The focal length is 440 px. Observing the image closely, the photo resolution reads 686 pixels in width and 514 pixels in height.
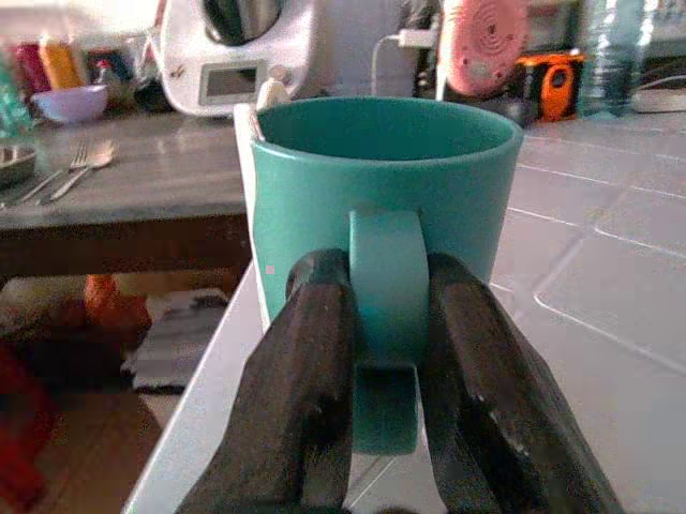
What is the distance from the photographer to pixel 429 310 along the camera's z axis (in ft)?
0.25

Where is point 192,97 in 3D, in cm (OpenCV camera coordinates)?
(-27.3, -27.7, 78.5)

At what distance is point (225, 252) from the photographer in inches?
19.13

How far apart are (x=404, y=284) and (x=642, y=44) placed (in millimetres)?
684

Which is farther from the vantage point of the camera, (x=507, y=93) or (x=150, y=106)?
(x=150, y=106)

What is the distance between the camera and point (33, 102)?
0.90 meters

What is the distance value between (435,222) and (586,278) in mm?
209

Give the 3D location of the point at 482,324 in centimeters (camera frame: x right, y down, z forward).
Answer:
(2.1, 1.1, 6.7)

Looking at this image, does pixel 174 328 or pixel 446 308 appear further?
pixel 174 328

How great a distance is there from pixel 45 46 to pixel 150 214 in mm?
776

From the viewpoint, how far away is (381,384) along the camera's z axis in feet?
0.28

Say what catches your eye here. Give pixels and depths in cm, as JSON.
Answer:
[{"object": "teal mug", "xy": [381, 214], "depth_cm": 9.1}]

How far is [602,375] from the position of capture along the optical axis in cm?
19.4

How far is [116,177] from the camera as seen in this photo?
1.753 feet

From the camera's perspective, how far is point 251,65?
0.78 m

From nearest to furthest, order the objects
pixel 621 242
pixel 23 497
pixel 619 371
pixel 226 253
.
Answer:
1. pixel 619 371
2. pixel 621 242
3. pixel 226 253
4. pixel 23 497

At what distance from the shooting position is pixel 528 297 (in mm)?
250

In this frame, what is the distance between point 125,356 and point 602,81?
1236 millimetres
